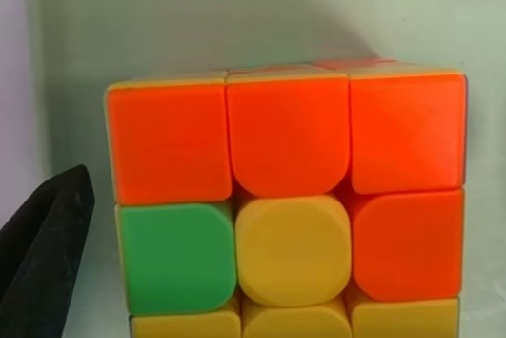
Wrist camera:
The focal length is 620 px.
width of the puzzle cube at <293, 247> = 1.9 centimetres
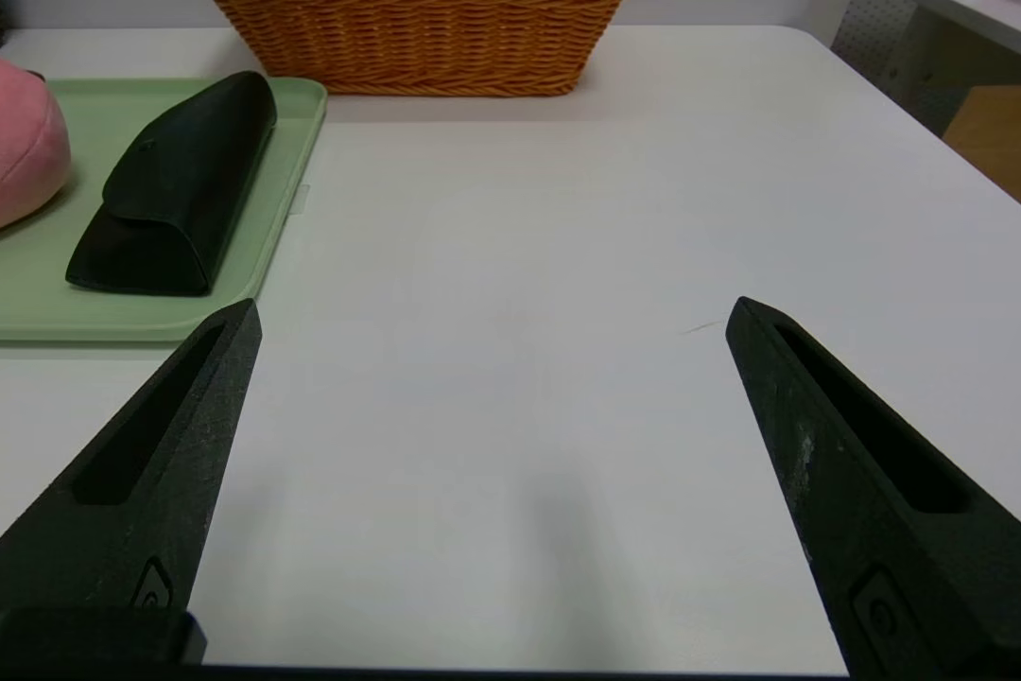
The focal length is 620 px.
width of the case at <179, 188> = 6.8 centimetres
